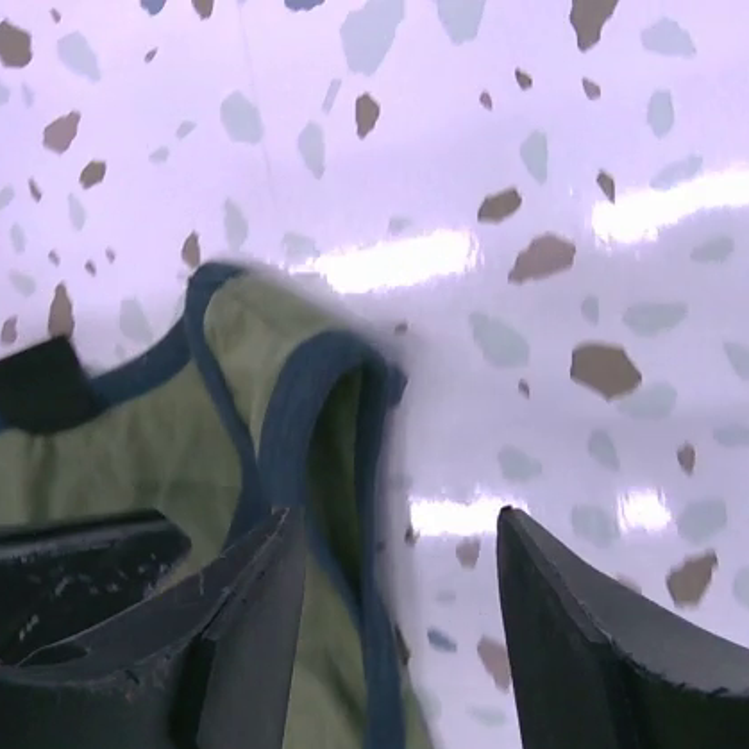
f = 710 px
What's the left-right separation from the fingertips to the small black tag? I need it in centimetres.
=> Left: 14.8 centimetres.
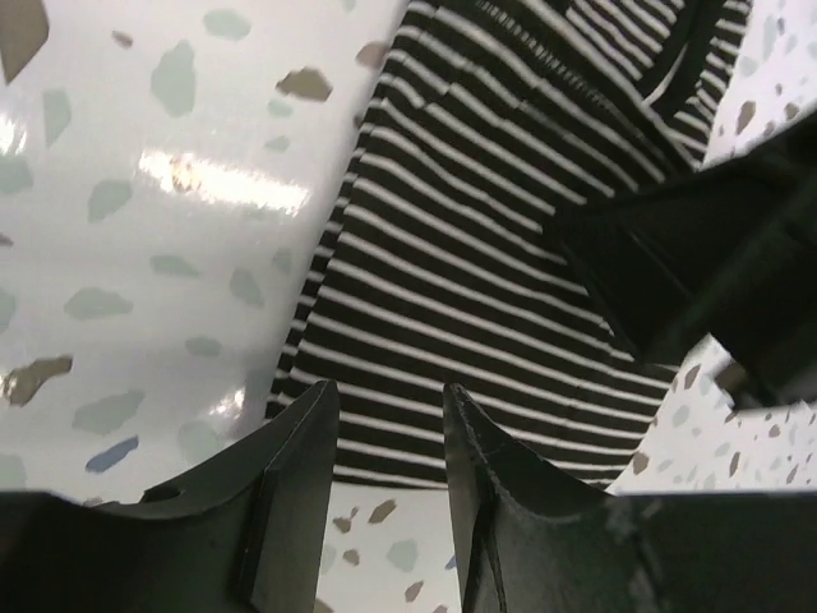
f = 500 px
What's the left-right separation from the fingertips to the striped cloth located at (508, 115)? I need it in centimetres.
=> Right: 4.6 centimetres.
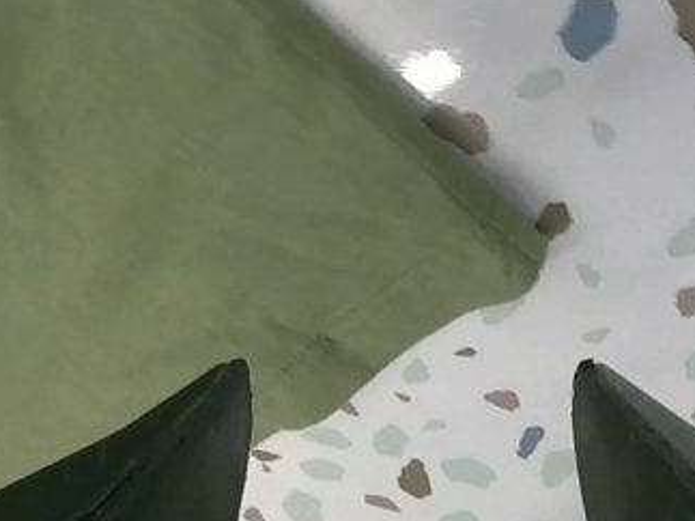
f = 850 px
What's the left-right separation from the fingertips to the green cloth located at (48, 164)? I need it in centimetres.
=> Left: 10.4 centimetres.
